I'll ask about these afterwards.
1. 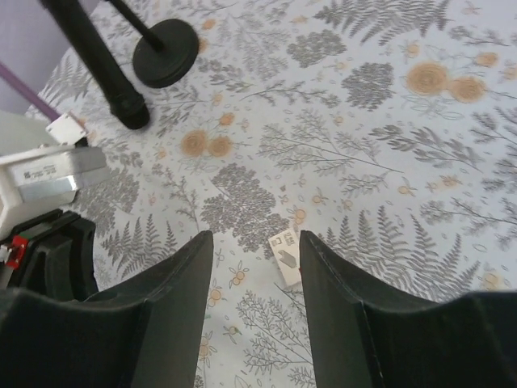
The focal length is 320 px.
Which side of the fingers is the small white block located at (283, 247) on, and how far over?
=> 2.7 centimetres to the right
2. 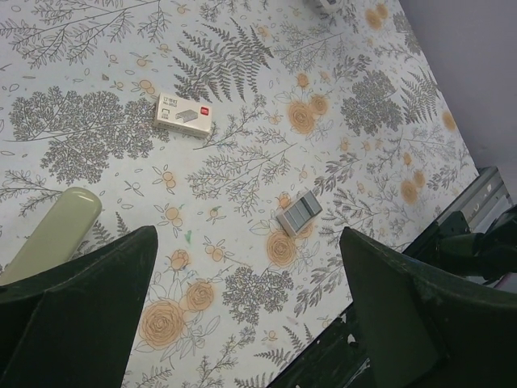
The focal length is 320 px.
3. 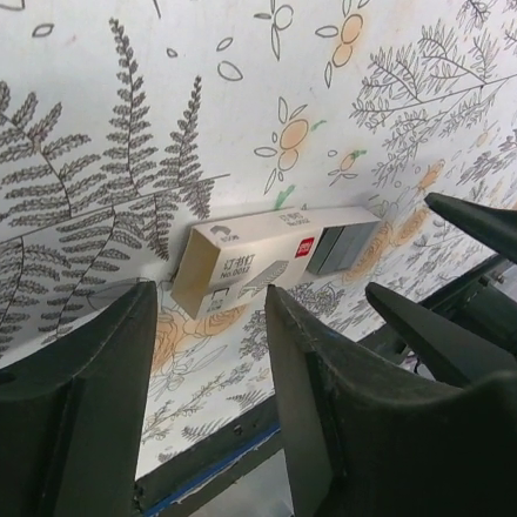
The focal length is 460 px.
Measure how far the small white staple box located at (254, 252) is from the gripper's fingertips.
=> 2.0 centimetres
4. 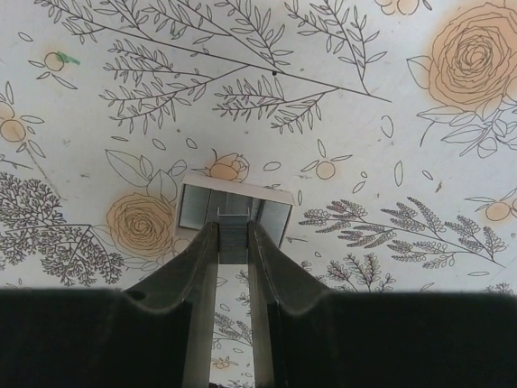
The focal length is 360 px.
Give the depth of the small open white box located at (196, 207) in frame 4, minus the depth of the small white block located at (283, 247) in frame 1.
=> -16.3 centimetres
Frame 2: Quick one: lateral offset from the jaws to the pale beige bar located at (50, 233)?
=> 13.5 centimetres to the left
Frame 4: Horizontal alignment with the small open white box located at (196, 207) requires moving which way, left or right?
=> left
